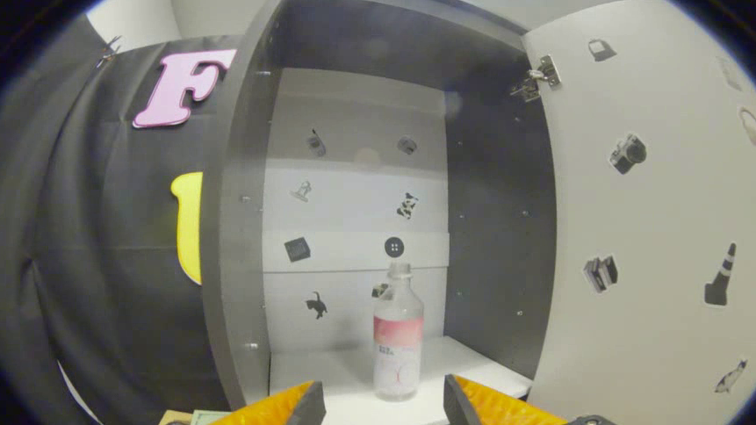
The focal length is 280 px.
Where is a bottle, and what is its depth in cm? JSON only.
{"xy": [398, 333], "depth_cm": 31.2}
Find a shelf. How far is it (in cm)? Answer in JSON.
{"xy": [350, 401], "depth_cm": 32.7}
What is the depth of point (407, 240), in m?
0.565
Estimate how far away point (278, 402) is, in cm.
11.3
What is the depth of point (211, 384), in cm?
56.9
